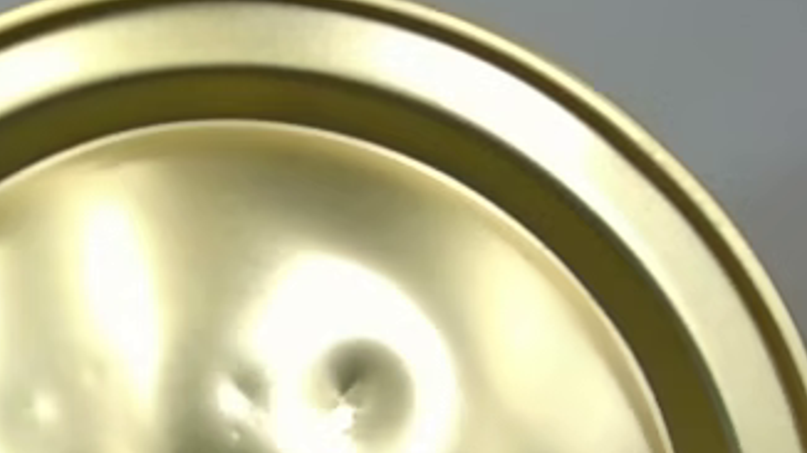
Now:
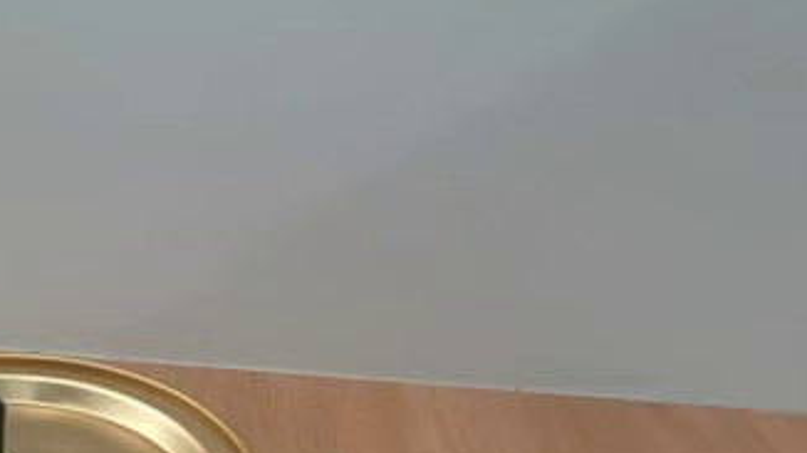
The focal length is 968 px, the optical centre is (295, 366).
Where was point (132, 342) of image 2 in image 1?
hidden
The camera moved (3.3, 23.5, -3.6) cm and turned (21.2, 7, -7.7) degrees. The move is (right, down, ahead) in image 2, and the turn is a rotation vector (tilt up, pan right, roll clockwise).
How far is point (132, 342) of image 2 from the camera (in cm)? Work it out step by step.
Same point in image 1: hidden, so can't triangulate
Depth ≈ 50.5 cm
